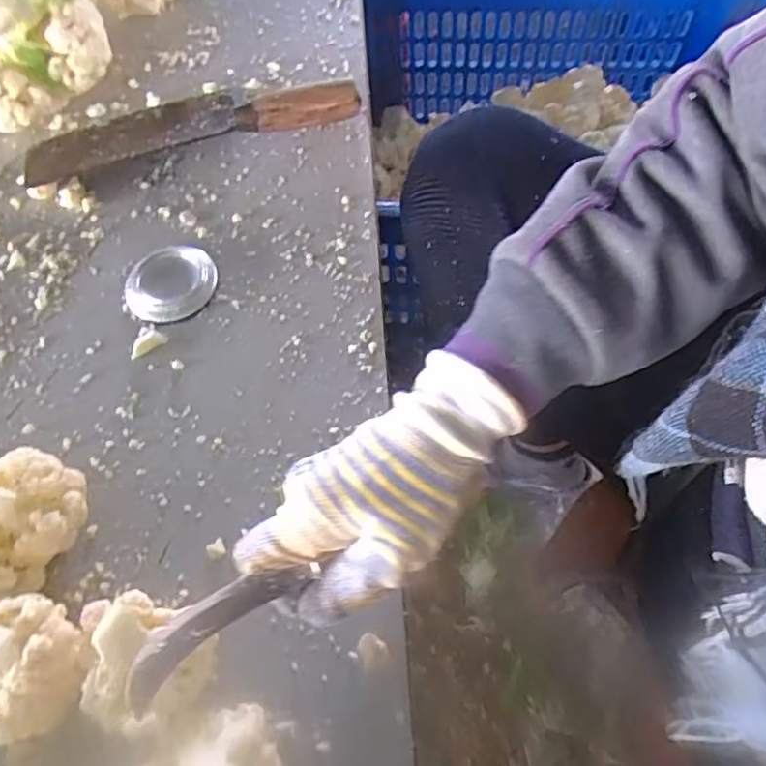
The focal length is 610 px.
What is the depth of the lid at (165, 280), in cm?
43.0
